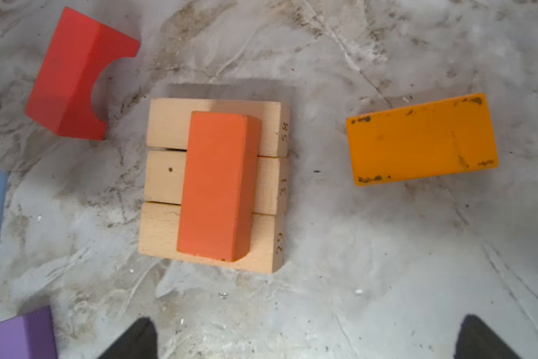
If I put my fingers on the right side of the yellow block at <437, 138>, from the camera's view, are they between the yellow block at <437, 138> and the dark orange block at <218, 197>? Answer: no
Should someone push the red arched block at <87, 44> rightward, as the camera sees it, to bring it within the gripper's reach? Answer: yes
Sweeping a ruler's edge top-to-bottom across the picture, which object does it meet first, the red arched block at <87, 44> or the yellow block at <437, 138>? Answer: the red arched block
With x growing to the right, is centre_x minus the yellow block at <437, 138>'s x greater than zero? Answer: no
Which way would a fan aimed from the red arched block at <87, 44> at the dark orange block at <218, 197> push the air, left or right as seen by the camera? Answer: right
